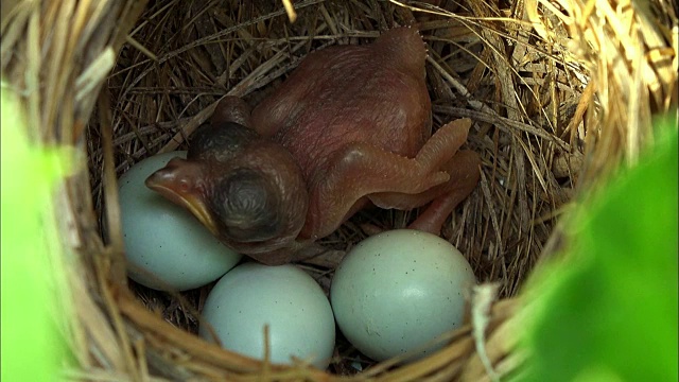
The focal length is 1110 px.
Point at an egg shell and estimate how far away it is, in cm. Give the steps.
Position in the image: (400, 293)
Opposite edges: (337, 323), (468, 262)
Size in the image = √((468 − 337)² + (323 − 262)²) = 145 px
Real size ≈ 1.7 cm
Depth = focal length × real size ÷ size in the image = 1110 × 1.7 ÷ 145 = 13.0 cm
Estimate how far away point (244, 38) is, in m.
0.147
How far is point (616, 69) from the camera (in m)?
0.111
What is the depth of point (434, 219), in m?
0.144
